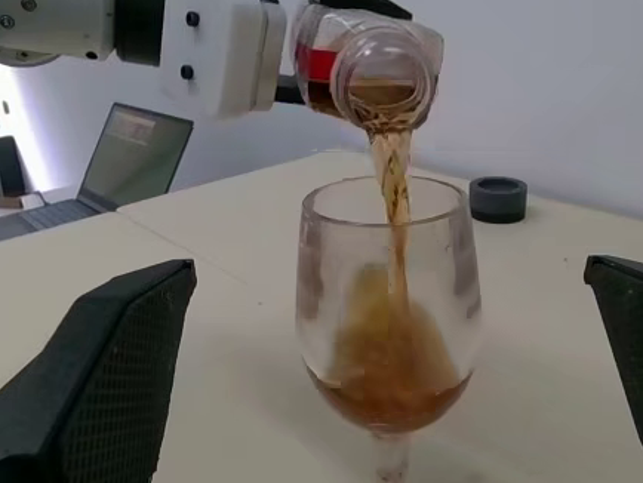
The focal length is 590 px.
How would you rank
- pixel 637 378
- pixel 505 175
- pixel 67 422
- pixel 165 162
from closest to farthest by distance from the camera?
pixel 67 422, pixel 637 378, pixel 505 175, pixel 165 162

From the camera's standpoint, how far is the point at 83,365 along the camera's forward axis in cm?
6.6

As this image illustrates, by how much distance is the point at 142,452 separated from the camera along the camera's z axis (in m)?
0.078

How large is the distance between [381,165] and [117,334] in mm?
161

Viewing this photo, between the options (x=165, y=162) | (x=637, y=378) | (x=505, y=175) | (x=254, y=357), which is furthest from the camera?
(x=165, y=162)

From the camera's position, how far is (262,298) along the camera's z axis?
47.6 centimetres

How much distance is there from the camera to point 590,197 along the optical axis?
638mm

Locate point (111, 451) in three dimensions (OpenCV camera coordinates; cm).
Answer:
(-2.5, 2.5, 6.9)

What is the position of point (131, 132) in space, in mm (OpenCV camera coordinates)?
(-314, -180, 956)

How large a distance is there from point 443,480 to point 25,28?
27.8 cm

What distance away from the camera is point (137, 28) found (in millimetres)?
246

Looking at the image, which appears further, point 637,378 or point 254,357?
point 254,357

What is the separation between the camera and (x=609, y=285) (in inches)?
3.76

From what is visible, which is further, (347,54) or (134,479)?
(347,54)

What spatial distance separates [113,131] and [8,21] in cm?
78.8

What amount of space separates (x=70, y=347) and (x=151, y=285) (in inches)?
0.67

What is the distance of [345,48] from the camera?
0.687 ft

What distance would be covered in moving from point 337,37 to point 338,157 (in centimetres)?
64.8

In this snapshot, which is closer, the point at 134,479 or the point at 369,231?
the point at 134,479

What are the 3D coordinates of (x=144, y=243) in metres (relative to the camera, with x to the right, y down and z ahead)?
(-0.183, 0.002, 0.603)

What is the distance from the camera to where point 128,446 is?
7.3 cm

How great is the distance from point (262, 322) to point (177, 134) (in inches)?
21.40

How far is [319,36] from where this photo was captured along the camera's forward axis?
0.714ft
